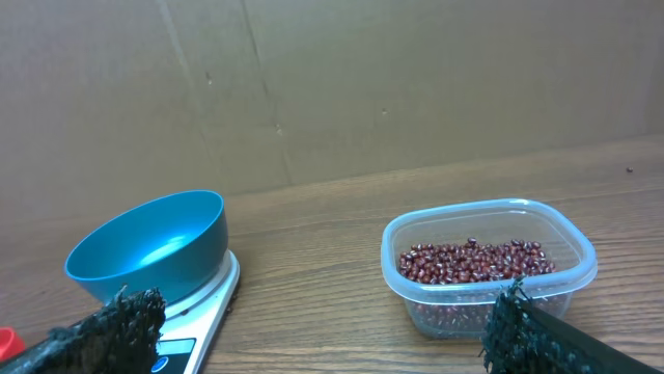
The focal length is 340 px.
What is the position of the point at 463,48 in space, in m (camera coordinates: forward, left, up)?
(0.519, -0.208, 0.212)

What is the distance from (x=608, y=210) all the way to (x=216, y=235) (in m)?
0.453

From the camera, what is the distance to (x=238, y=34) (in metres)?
0.545

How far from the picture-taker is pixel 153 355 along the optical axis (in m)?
0.090

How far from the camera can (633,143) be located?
52.1 centimetres

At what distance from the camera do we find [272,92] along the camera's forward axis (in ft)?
1.914

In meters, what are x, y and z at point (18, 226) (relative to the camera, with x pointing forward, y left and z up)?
(0.781, 0.727, -0.097)

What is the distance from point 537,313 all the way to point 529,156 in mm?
564

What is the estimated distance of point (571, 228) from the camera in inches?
10.71

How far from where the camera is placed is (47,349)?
61 millimetres

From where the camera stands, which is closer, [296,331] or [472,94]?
[296,331]

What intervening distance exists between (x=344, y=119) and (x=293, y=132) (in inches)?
3.82

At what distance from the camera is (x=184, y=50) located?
0.565 meters

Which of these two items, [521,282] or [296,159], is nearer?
[521,282]

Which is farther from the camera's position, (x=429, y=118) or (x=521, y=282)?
(x=429, y=118)

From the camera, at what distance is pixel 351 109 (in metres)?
0.582

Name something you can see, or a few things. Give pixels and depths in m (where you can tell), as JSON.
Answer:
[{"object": "clear tub", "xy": [488, 264]}, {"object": "blue bowl", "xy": [153, 252]}, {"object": "white scale", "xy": [197, 327], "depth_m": 0.333}]

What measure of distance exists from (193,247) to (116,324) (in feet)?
0.884
